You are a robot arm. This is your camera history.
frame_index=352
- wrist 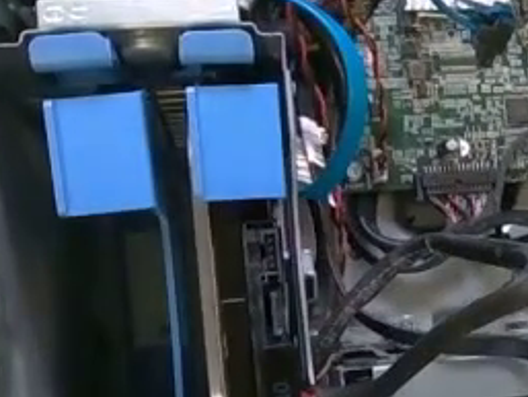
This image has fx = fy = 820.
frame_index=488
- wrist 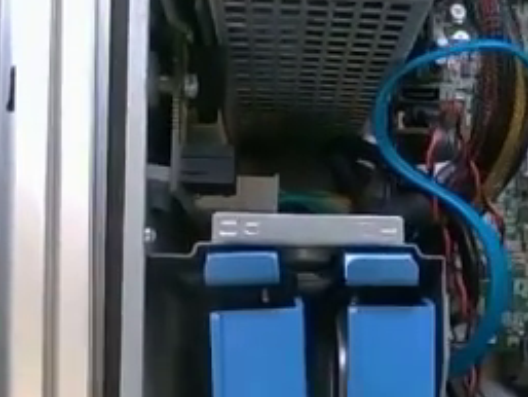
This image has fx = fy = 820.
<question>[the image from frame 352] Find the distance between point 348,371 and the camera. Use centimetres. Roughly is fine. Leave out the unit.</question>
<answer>25</answer>
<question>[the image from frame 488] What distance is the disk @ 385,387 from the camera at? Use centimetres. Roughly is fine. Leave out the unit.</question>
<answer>18</answer>
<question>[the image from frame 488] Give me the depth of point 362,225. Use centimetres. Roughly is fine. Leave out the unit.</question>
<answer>19</answer>
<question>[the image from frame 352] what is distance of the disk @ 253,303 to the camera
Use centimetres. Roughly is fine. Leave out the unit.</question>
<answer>19</answer>
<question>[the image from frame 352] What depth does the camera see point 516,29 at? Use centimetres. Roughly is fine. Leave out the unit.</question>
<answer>34</answer>
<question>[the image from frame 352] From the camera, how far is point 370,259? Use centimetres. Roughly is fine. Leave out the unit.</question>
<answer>32</answer>
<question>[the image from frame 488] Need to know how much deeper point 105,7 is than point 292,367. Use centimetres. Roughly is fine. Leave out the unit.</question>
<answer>18</answer>
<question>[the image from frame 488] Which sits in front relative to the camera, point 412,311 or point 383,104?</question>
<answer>point 412,311</answer>
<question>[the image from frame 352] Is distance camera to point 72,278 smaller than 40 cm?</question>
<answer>Yes.</answer>
